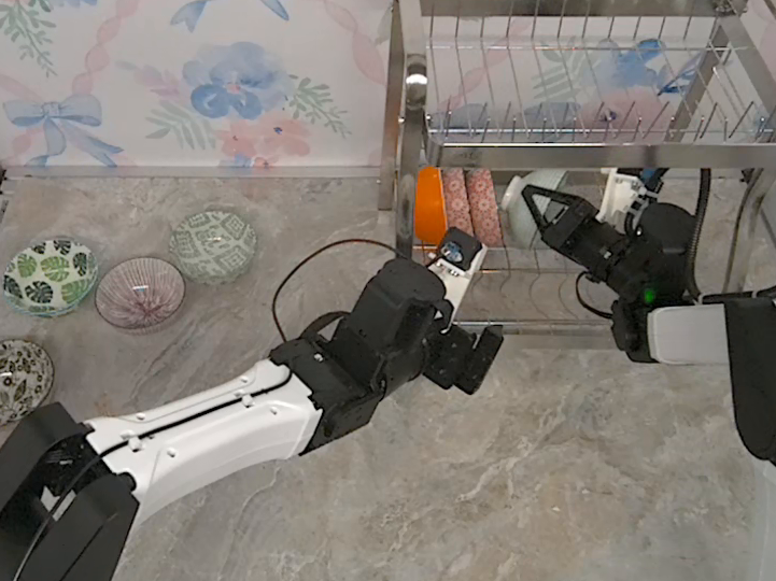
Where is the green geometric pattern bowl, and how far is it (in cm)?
(207, 245), 111.8 cm
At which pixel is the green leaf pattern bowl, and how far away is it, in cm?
(47, 277), 108.4 cm
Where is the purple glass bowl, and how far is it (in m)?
(139, 292), 1.066 m
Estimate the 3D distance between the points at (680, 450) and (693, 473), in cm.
3.3
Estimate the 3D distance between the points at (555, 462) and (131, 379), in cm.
52.4
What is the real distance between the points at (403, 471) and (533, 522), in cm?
15.3
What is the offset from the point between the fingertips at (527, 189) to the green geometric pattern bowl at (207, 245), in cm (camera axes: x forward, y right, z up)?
11.0, -41.9, -6.9
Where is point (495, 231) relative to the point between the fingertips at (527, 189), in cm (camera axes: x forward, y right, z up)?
3.2, -3.4, -5.2
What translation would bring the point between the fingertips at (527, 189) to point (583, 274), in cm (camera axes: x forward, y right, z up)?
-6.5, 5.0, -10.5
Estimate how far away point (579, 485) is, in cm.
92.0
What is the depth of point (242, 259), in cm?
110.3
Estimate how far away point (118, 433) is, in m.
0.50
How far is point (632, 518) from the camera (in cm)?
89.8
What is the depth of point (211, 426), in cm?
53.7
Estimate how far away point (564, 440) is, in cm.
95.8
